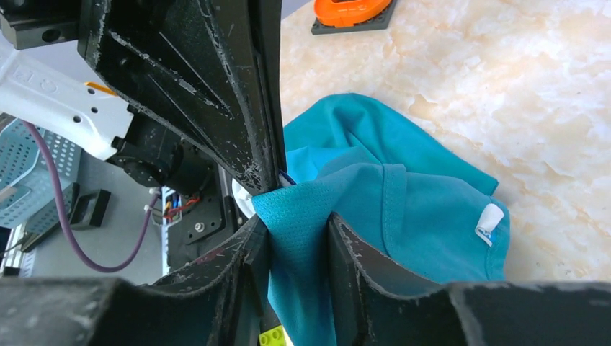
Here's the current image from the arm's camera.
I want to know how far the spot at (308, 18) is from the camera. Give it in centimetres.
54.0 cm
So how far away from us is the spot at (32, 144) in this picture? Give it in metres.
0.798 m
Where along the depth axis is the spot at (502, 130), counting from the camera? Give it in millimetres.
316 mm
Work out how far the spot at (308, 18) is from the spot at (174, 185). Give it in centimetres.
35.9 cm
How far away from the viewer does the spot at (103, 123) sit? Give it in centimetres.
33.8 cm
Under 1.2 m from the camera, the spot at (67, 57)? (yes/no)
yes
